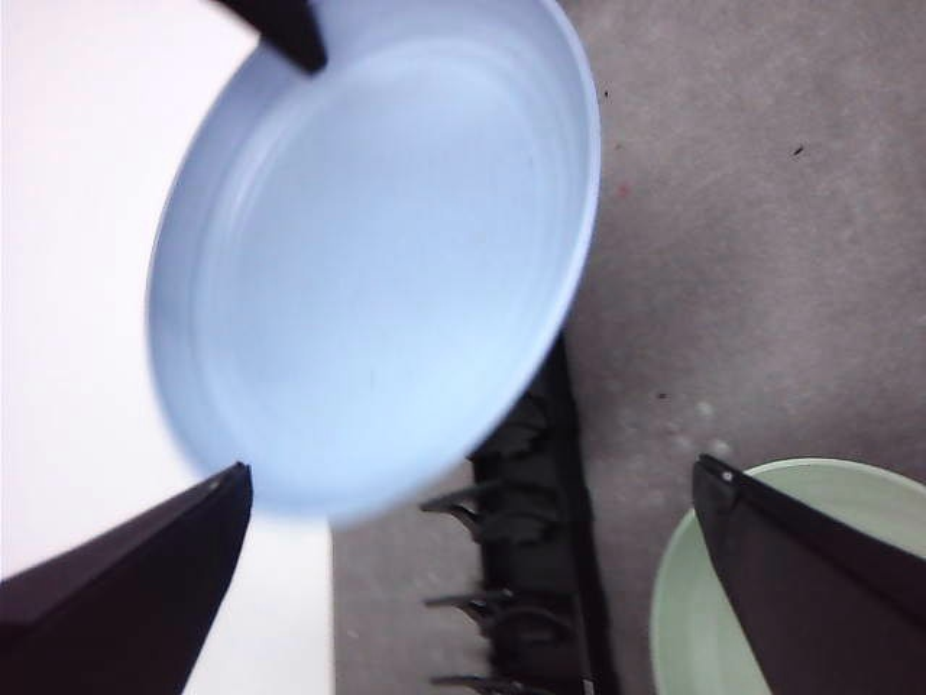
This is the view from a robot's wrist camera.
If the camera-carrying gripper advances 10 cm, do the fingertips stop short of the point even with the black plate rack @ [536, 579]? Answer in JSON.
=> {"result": true}
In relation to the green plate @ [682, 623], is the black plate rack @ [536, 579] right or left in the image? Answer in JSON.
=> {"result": "left"}
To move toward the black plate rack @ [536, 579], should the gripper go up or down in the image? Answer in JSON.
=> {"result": "down"}
